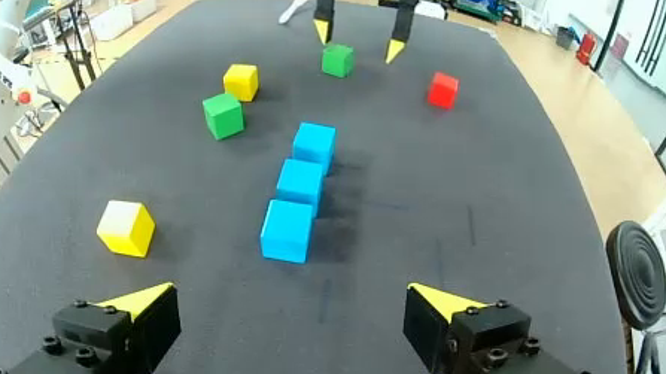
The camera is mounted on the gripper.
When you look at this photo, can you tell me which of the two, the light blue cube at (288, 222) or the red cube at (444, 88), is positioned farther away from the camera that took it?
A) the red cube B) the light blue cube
A
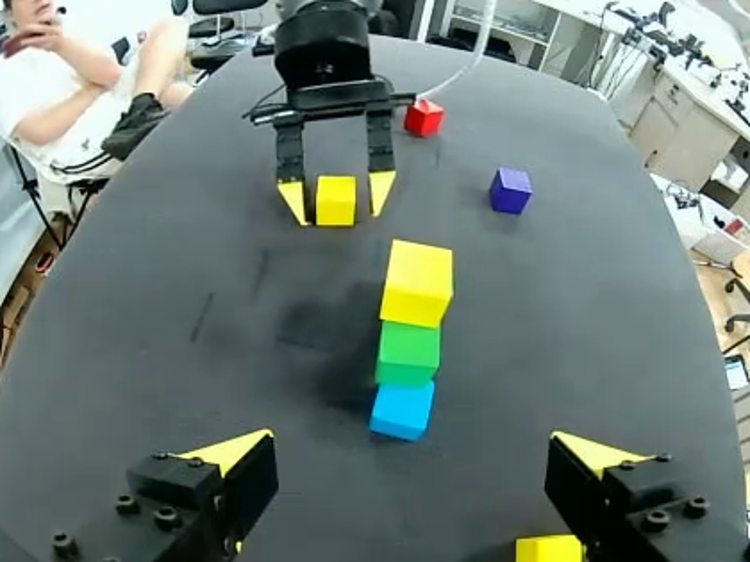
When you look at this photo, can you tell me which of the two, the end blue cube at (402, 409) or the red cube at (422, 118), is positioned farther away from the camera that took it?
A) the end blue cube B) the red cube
B
